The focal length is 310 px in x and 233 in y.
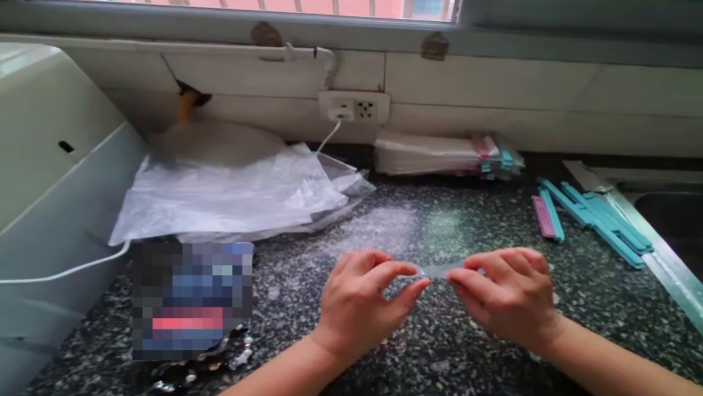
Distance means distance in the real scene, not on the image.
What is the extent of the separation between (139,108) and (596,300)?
76.7 centimetres

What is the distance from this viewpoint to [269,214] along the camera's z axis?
0.419 m

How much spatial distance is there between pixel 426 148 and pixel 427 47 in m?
0.185

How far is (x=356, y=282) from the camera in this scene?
24.4cm

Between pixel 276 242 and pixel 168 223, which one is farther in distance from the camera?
pixel 276 242

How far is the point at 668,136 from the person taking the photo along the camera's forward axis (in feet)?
1.731

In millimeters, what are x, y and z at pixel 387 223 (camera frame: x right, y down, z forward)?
(54, 48, 451)

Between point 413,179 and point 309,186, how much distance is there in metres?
0.180

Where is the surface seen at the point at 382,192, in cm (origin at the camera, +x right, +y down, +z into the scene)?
(5.2, -1.0, 51.3)

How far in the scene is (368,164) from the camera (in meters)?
0.576

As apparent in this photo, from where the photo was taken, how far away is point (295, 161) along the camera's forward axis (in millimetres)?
515

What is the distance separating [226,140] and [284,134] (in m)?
0.126

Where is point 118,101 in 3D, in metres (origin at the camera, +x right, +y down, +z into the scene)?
(-0.366, -0.199, 0.597)

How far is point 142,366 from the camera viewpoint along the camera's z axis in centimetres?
30.1

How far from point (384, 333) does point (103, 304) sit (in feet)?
1.051

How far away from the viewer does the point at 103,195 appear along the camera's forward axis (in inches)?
18.02

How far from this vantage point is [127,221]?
0.394 meters

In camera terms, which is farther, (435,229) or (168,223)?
(435,229)

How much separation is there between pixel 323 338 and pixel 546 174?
1.720 feet

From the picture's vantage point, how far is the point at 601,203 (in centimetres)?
46.0
